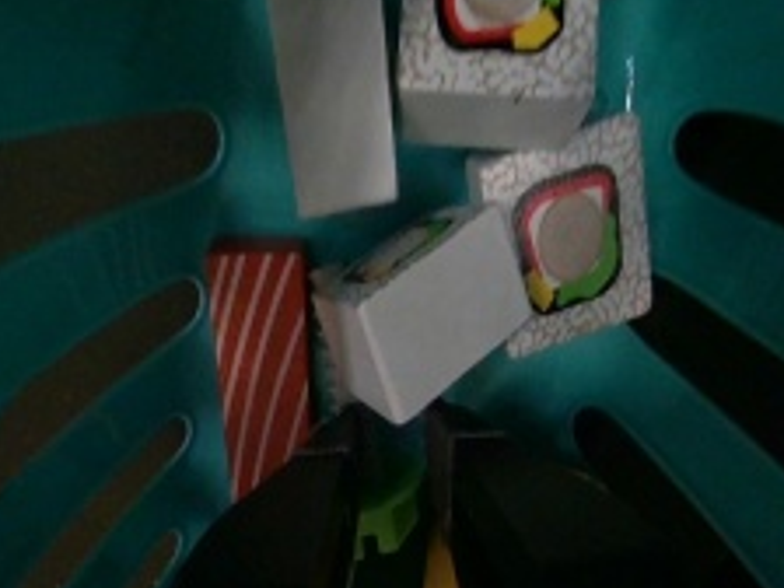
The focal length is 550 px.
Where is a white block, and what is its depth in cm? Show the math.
Position in the image: (323, 5)
Opposite edges: (281, 83), (385, 71)
Size in the image = √((385 - 281)² + (83 - 71)²) = 105 px
Actual size ≈ 2.3 cm
Depth = focal length · actual size / size in the image = 550 · 2.3 / 105 = 12.0 cm
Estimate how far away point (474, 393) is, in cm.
17.1
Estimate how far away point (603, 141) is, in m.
0.133
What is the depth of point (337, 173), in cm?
12.3
